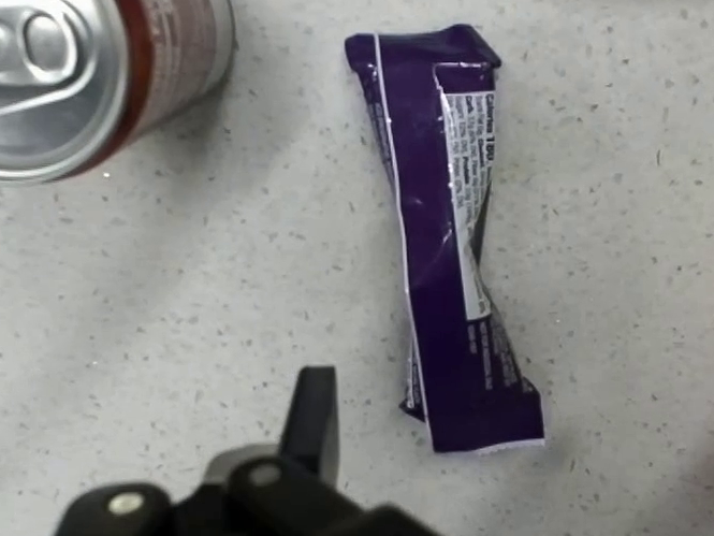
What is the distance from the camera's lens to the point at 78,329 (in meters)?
0.291

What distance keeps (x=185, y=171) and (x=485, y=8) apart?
11.2cm

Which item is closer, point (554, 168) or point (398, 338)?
point (554, 168)

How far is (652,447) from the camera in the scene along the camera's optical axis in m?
0.297

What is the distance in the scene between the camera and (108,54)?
157 millimetres

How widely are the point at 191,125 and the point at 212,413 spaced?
4.27 inches

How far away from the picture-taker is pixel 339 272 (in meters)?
0.279

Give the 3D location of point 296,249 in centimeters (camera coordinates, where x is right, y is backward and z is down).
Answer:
(-2.1, -27.7, -0.6)

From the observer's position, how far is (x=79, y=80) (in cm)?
15.9

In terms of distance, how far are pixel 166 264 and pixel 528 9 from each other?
14.9 centimetres

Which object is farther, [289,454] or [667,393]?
[667,393]

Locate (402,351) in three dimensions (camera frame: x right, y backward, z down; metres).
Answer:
(0.017, -0.288, 0.031)

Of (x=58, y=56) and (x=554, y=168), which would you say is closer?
(x=58, y=56)

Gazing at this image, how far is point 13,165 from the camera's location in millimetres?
167

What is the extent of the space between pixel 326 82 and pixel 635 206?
112 millimetres

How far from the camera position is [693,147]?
0.847 feet

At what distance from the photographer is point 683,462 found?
0.298 m

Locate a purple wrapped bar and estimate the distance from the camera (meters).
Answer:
(448, 237), 0.239 meters
